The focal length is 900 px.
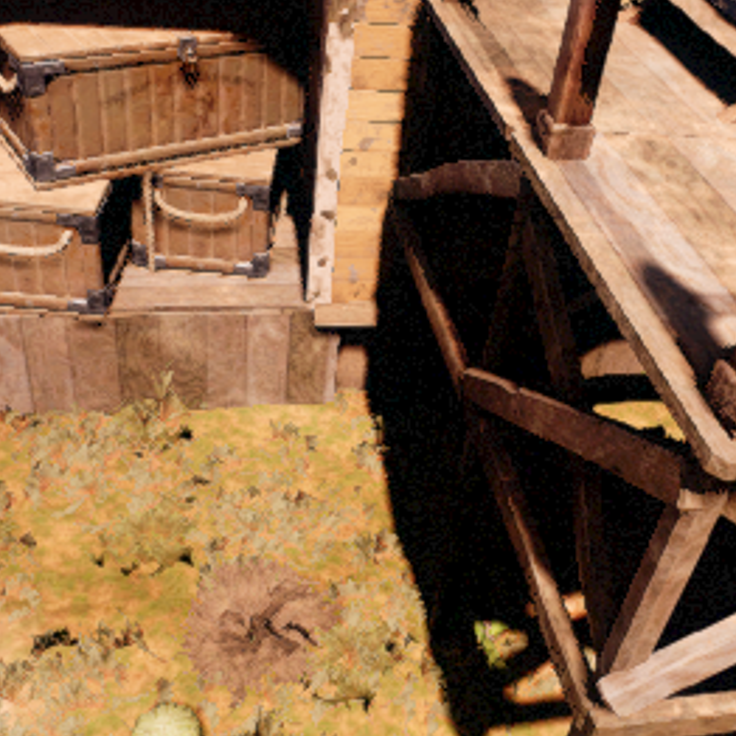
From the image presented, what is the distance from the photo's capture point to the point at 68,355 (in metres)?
6.65

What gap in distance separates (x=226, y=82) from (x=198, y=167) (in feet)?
2.02

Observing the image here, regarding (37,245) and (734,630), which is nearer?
(734,630)

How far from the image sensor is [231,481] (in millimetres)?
6632

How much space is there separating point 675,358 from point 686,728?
1551 mm

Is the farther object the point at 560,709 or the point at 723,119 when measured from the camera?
the point at 560,709

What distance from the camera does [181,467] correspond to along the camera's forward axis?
21.6 feet

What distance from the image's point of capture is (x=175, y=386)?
699cm

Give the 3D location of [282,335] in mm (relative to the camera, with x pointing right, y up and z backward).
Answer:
(-612, 259, -6826)

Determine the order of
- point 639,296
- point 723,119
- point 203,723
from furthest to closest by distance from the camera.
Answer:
point 203,723 > point 723,119 > point 639,296

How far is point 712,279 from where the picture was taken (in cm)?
300

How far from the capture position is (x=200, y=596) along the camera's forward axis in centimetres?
556

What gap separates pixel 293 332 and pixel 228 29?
7.17ft

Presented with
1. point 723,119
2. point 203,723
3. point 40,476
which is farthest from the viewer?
point 40,476

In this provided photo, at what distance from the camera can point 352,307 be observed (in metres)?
6.68

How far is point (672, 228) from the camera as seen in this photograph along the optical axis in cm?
325

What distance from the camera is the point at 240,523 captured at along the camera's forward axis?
6.26 metres

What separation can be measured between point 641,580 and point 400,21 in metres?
3.82

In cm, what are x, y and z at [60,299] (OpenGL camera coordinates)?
(-205, 49, -631)

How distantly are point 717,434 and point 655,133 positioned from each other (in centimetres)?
201

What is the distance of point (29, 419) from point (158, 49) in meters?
2.88

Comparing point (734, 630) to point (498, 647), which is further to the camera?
point (498, 647)

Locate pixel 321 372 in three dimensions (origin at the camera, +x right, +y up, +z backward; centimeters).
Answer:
(-33, -2, -712)
